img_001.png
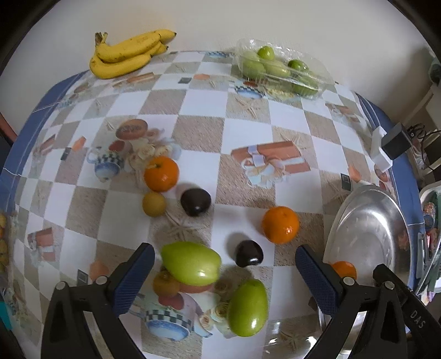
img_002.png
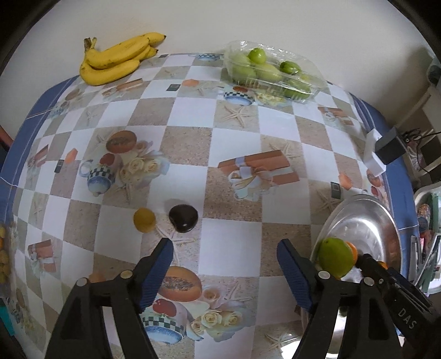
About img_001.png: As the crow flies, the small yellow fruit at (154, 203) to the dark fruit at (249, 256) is ten centimetres.
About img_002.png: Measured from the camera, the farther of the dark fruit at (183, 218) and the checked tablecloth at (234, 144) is the checked tablecloth.
